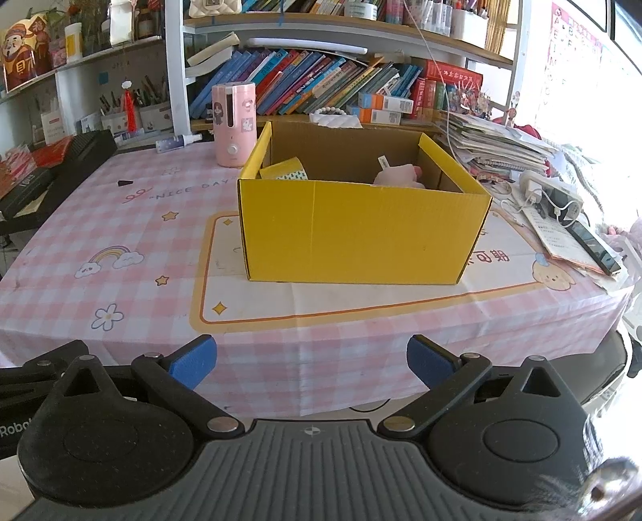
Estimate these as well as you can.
1. what depth is the pink soft toy @ column 397, row 176 at
roughly 38.0 centimetres
2. Tell me how far into the scene the spot at column 535, row 306 sits, measured from the camera.
roughly 30.7 centimetres
3. which one closer to camera, the yellow box @ column 361, row 233 or the spot at column 82, row 384?
the spot at column 82, row 384
4. Quick one: depth of the spot at column 472, row 37?
roughly 53.9 centimetres
5. hey which is further back, the cream mat @ column 249, row 305 or the spot at column 113, row 227
the spot at column 113, row 227
6. Quick one: depth of the spot at column 391, row 152?
roughly 43.1 centimetres
7. How far is the cream mat @ column 249, row 305 from the yellow box @ column 361, row 233?
roughly 13.1 centimetres
8. Give me the depth of the spot at column 79, row 296.
roughly 28.2 centimetres
